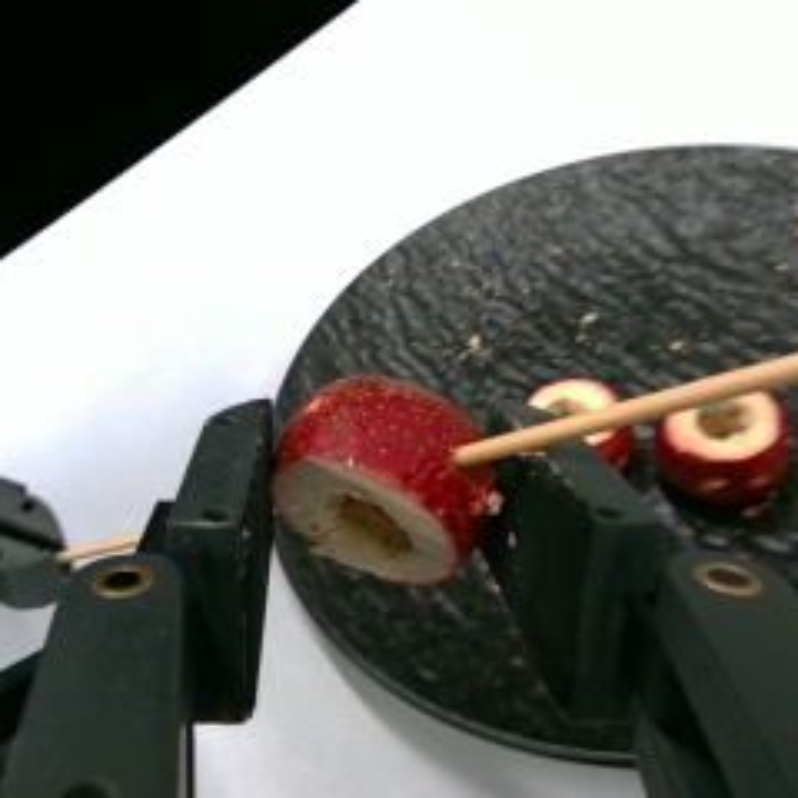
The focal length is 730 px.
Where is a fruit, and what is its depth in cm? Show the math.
Position in the image: (387, 507)
Endpoints: (285, 434), (484, 520)
Apparent size = √((484 − 285)² + (520 − 434)²) = 217 px
True size ≈ 2.8 cm
Depth = focal length × true size ÷ apparent size = 730 × 2.8 ÷ 217 = 9.4 cm
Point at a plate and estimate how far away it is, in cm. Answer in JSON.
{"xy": [653, 267], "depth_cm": 23.6}
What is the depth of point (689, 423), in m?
0.176
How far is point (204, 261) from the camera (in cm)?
39.0
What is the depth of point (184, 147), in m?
0.508
